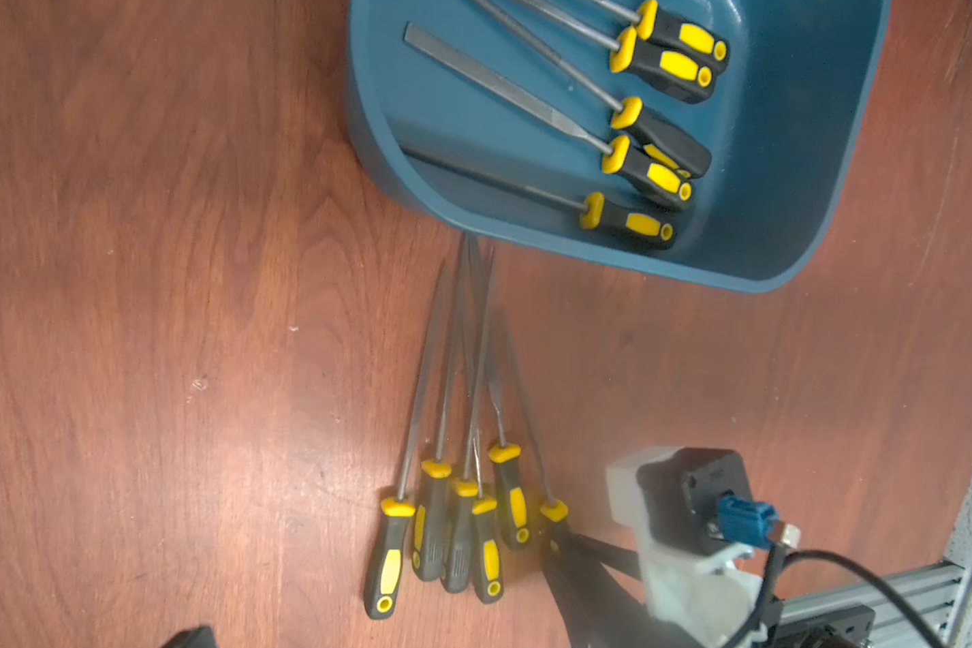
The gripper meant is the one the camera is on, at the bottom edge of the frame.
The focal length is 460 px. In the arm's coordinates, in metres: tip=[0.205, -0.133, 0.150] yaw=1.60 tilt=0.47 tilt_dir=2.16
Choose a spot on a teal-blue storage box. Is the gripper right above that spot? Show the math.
Teal-blue storage box: pixel (814, 137)
Spot straight below the gripper: (318, 423)
Error right in the image ≈ 0.249 m
Error up in the image ≈ 0.130 m
Image right, in the arm's axes = (cos(yaw), sin(yaw)) = (cos(1.60), sin(1.60)) = (-0.029, 1.000)
Image up, in the arm's axes = (-sin(yaw), cos(yaw)) = (-1.000, -0.029)
Move = error right × image right + error up × image up = 0.249 × (-0.029, 1.000) + 0.130 × (-1.000, -0.029) = (-0.137, 0.245) m
Goal = tip + move = (0.205, -0.133) + (-0.137, 0.245) = (0.068, 0.112) m
Length of the move = √((-0.137)² + 0.245²) = 0.281 m
Lined up (within 0.02 m)? 0.281 ≥ 0.02, so no
